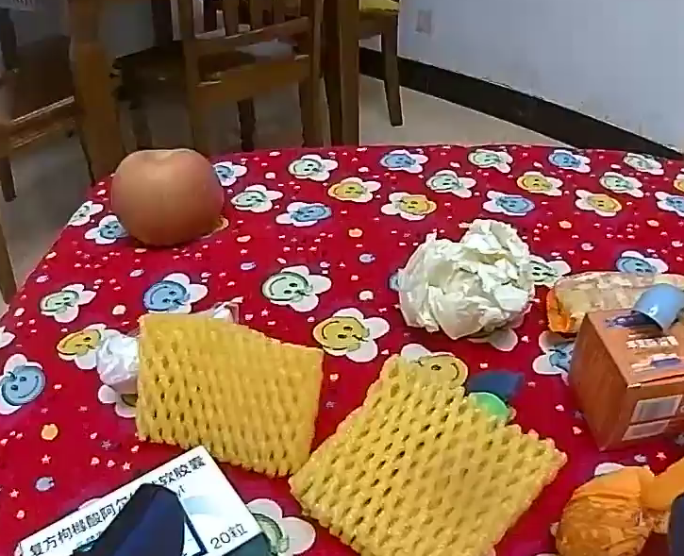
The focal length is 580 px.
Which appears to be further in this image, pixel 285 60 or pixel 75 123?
pixel 285 60

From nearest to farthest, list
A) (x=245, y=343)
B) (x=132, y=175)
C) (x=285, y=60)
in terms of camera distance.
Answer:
(x=245, y=343), (x=132, y=175), (x=285, y=60)

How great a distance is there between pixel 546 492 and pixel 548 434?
3.2 cm

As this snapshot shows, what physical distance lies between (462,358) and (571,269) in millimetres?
109

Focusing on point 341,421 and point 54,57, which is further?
point 54,57

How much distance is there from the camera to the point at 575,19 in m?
1.647

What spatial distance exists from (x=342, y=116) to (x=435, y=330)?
1.427 m

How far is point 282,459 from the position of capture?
0.737ft

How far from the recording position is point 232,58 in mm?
1252

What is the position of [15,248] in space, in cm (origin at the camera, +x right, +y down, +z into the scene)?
(-96.2, -10.1, 151.0)

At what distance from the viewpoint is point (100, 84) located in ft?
3.632

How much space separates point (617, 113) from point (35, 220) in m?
1.872

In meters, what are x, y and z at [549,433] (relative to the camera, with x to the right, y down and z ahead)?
(0.091, 0.068, 0.237)

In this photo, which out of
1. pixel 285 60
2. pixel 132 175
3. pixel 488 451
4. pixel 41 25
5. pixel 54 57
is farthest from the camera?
pixel 41 25

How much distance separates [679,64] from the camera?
1.441m

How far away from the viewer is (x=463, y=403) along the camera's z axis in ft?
0.728

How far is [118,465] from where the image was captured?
237 millimetres

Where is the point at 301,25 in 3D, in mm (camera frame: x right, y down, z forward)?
(-111, -597, 1283)

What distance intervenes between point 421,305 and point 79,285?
22.0cm

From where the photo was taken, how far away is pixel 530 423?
0.243 metres

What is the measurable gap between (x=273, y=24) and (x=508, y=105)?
3.518ft

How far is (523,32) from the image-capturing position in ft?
5.993

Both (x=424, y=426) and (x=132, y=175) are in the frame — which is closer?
(x=424, y=426)
